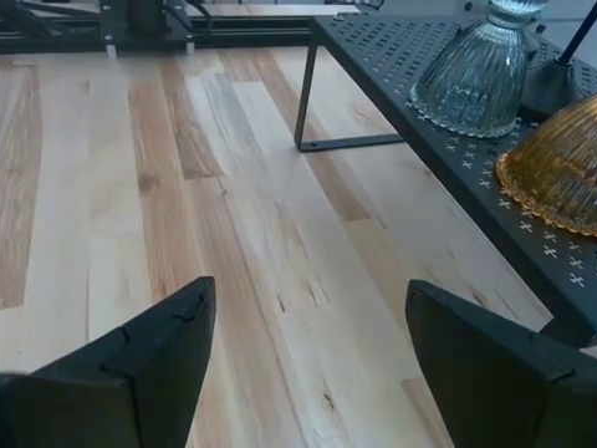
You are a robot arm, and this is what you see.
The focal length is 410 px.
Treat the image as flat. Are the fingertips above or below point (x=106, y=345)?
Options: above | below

above

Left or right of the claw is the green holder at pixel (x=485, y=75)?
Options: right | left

right

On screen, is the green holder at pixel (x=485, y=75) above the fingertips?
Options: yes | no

yes

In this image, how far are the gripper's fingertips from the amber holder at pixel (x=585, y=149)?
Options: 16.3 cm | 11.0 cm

16.3 cm

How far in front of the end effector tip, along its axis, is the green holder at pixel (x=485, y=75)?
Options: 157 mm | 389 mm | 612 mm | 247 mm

157 mm

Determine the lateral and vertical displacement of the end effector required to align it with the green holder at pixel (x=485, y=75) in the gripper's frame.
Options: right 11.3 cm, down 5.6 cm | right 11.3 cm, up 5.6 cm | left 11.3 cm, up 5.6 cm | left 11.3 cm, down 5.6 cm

right 11.3 cm, up 5.6 cm

